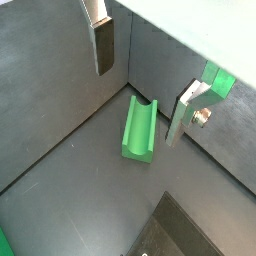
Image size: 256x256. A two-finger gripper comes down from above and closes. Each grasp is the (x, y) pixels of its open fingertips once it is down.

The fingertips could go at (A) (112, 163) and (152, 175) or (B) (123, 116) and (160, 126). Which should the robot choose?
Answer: B

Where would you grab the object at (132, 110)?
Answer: [[122, 126], [158, 135]]

